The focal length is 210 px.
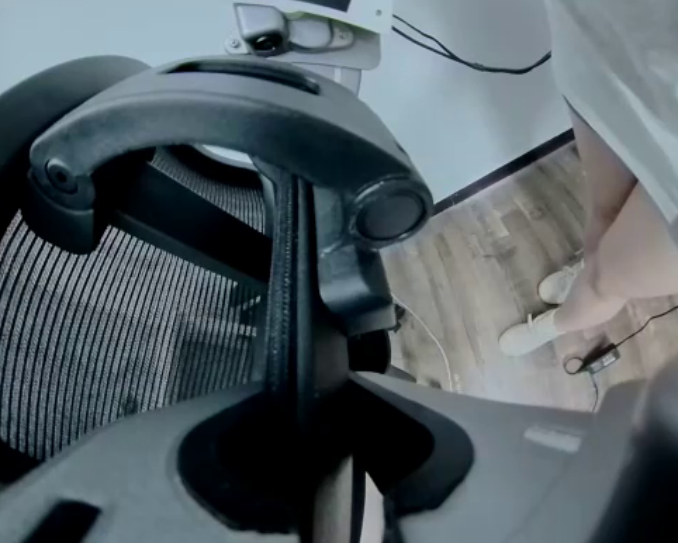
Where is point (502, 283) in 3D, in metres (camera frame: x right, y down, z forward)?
(0.668, 0.045, 0.769)

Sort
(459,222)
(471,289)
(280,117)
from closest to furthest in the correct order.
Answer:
(280,117) → (471,289) → (459,222)

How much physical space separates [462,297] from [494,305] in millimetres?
138

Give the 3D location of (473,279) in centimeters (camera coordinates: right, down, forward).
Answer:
(57.9, 3.1, 85.4)

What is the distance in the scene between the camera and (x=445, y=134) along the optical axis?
731 millimetres

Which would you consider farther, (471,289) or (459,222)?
(459,222)

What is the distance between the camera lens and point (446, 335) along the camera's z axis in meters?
0.854

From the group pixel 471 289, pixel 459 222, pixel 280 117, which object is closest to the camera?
pixel 280 117

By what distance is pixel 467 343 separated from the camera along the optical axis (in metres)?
0.786

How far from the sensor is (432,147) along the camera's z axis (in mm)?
777

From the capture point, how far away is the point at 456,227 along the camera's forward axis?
3.185 ft

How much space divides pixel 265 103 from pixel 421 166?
38.46 inches

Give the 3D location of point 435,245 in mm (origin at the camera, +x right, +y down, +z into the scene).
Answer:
(475, -128, 1016)

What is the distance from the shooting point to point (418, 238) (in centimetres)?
108.7

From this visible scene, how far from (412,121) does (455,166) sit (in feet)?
0.955

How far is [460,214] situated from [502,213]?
0.197 m

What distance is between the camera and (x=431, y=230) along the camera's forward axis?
3.459 feet

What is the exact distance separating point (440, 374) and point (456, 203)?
806 millimetres

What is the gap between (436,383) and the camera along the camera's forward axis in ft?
2.644

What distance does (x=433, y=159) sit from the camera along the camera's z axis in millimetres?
824

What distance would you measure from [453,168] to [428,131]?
219 mm

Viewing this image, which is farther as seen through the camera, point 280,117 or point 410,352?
point 410,352
